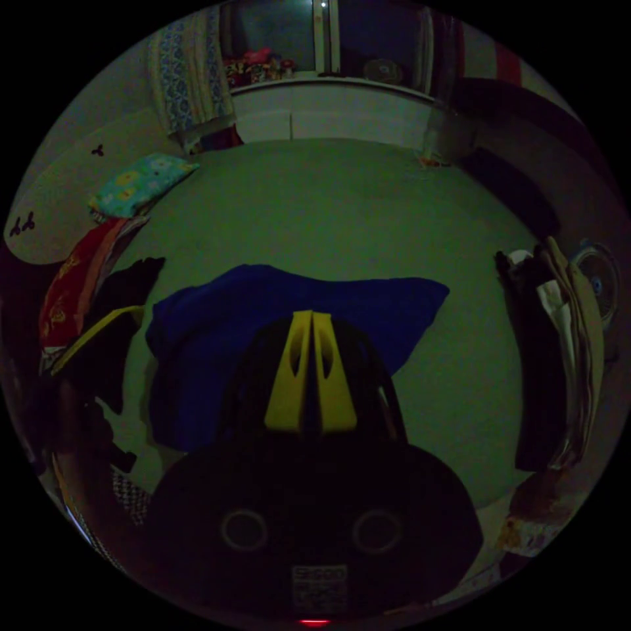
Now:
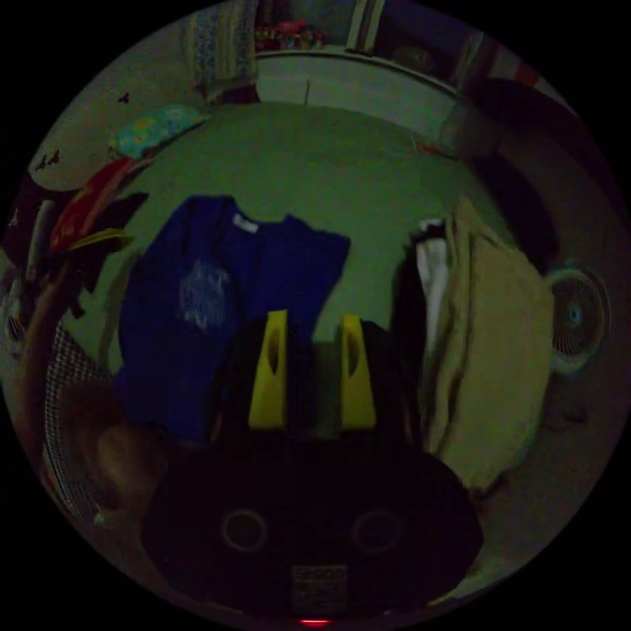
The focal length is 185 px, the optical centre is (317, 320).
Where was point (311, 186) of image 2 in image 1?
[397, 226]
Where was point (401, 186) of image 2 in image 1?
[454, 212]
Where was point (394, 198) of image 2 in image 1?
[460, 226]
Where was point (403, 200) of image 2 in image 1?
[467, 227]
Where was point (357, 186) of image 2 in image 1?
[430, 220]
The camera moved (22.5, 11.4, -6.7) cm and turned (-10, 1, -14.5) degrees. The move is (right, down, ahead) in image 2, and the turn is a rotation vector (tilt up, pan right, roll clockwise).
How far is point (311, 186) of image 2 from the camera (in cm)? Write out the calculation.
Match in image 1: (397, 226)
Lens distortion: too large to triangulate
Estimated depth ≈ 37.4 cm
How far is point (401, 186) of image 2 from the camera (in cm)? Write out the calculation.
Match in image 1: (454, 212)
Lens distortion: too large to triangulate
Estimated depth ≈ 41.8 cm
